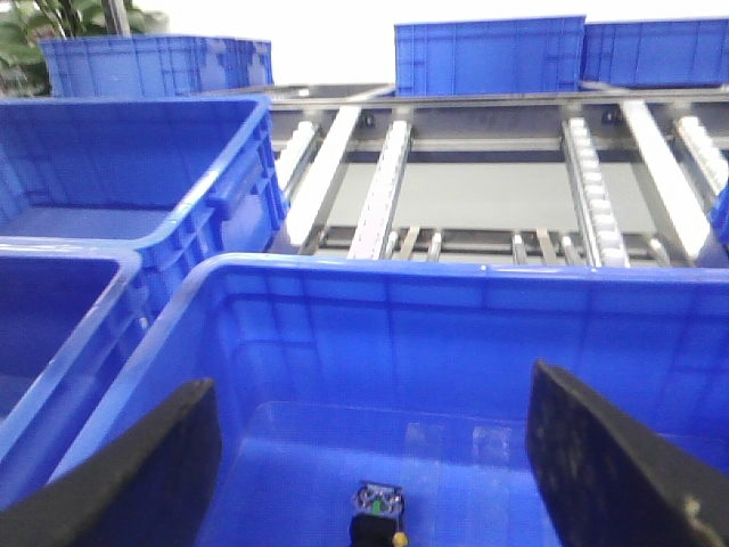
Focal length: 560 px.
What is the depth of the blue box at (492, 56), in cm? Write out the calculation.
Real span ≈ 41.1 cm
Endpoints: (397, 61), (580, 53)
Span in pixels = √((580 − 397)² + (61 − 53)²) = 183 px
Depth = focal length × real span / span in pixels = 560 × 41.1 / 183 = 125.8 cm
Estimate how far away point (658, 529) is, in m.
0.069
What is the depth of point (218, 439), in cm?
11.6
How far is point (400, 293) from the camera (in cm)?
41.0
